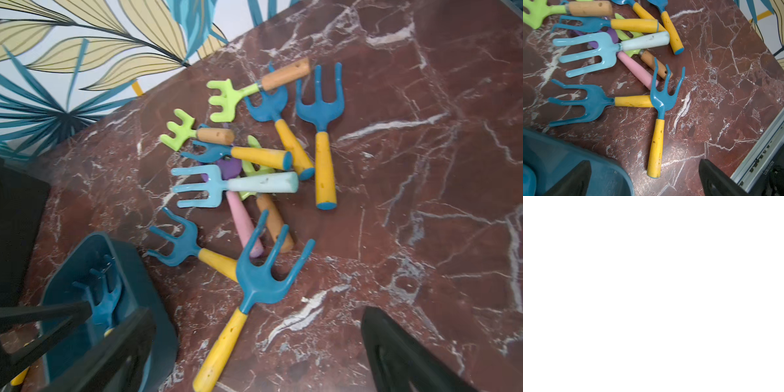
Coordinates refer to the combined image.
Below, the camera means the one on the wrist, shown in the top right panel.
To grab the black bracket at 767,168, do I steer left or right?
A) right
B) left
A
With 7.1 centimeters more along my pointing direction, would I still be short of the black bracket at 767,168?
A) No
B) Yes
B
